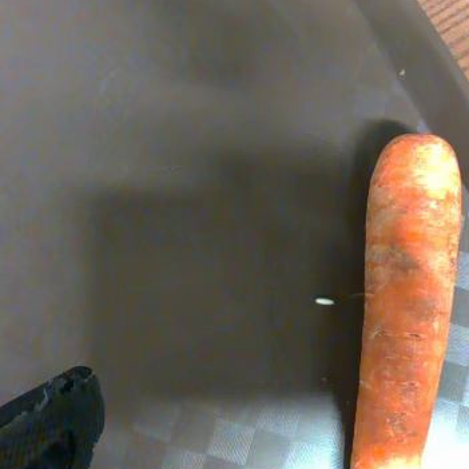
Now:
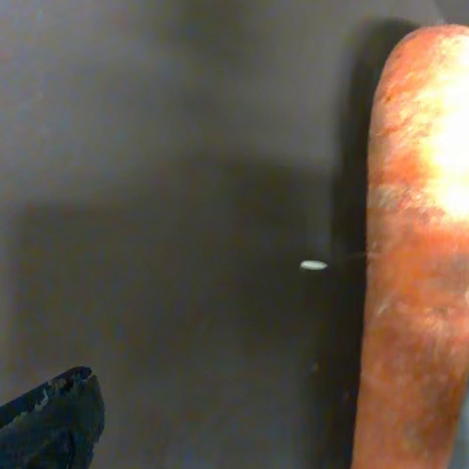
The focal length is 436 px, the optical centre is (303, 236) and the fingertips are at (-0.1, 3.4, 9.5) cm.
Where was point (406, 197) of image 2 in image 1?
[391, 254]
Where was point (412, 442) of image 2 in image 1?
[396, 432]
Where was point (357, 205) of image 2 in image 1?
[358, 258]
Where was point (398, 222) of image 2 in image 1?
[386, 272]
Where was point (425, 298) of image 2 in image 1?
[404, 326]
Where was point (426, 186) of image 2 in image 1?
[405, 248]
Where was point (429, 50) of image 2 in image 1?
[408, 153]
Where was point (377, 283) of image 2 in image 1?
[371, 315]
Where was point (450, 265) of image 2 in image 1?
[422, 303]
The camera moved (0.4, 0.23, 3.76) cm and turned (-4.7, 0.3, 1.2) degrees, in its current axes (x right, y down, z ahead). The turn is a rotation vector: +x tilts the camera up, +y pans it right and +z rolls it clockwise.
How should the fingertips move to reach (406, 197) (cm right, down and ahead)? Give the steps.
In image 1: (391, 254)
Lens distortion: small
Without the rotation = (391, 254) rotated by (4.7, -0.3, -1.2) degrees = (389, 216)
Shift in y = 216 − 197 = 19 px
Pixels from centre = 216 − 236 = -20 px
Depth = (focal length × move down − pixels from centre × move ahead) ÷ shift = (436 × 0.23 − (-20) × 3.76) ÷ 19 = (100.28 − (-75.2)) ÷ 19 = 175.48 ÷ 19 = 9.2 cm
Right of the camera = (x − centre x) × depth ÷ focal length = (406 − 303) × 9.2 ÷ 436 = 2.2 cm
Down from the camera = (y − centre y) × depth ÷ focal length = (197 − 236) × 9.2 ÷ 436 = -0.8 cm
Offset = (right, down, depth) − fingertips = (2.2, -0.8, 9.2) − (-0.1, 3.4, 9.5) = (2.3, -4.2, -0.3) cm
Is that point where the fingertips would close? no
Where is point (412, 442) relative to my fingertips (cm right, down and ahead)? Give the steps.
In image 1: (396, 432)
Lens distortion: small
Without the rotation = (396, 432) rotated by (4.7, -0.3, -1.2) degrees = (394, 388)
Shift in y = 388 − 442 = -54 px
Pixels from centre = 388 − 236 = 152 px
Depth = (focal length × move down − pixels from centre × move ahead) ÷ shift = (436 × 0.23 − 152 × 3.76) ÷ (-54) = (100.28 − 571.52) ÷ (-54) = -471.24 ÷ (-54) = 8.7 cm
Right of the camera = (x − centre x) × depth ÷ focal length = (412 − 303) × 8.7 ÷ 436 = 2.2 cm
Down from the camera = (y − centre y) × depth ÷ focal length = (442 − 236) × 8.7 ÷ 436 = 4.1 cm
Offset = (right, down, depth) − fingertips = (2.2, 4.1, 8.7) − (-0.1, 3.4, 9.5) = (2.3, 0.7, -0.8) cm
Is that point where the fingertips would close? maybe
